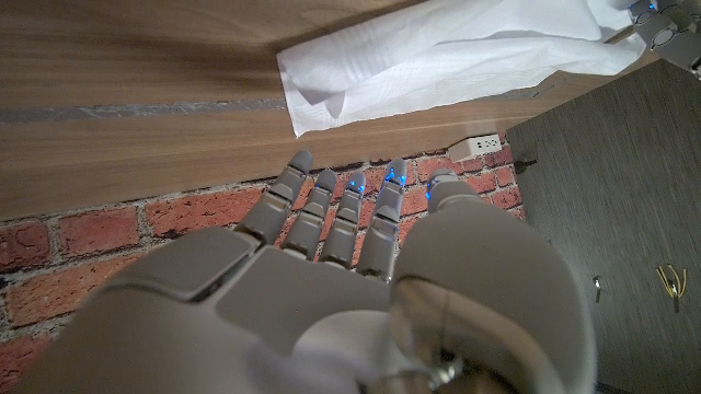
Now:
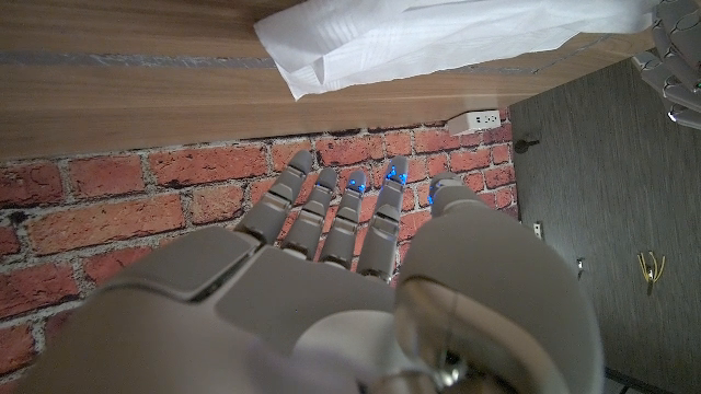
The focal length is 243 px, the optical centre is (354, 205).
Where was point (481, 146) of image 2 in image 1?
[484, 170]
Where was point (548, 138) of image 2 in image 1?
[544, 157]
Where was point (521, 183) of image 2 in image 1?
[525, 202]
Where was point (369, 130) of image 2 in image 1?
[371, 163]
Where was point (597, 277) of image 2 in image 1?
[617, 295]
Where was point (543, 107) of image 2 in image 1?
[535, 128]
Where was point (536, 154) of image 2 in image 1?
[534, 173]
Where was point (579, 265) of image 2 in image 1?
[596, 284]
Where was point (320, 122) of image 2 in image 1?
[322, 158]
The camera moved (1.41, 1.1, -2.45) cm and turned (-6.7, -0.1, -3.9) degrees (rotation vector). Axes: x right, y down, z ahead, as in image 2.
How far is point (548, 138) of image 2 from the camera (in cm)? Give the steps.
In image 1: (544, 157)
Lens distortion: small
Without the rotation = (544, 157) rotated by (6.7, 0.1, 3.9) degrees = (554, 140)
Parallax in x = 554 - 548 = 6 px, too small to triangulate
Depth ≈ 162.9 cm
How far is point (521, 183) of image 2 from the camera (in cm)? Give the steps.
In image 1: (525, 202)
Lens distortion: small
Without the rotation = (525, 202) rotated by (6.7, 0.1, 3.9) degrees = (527, 185)
Parallax in x = 527 - 521 = 6 px, too small to triangulate
Depth ≈ 182.6 cm
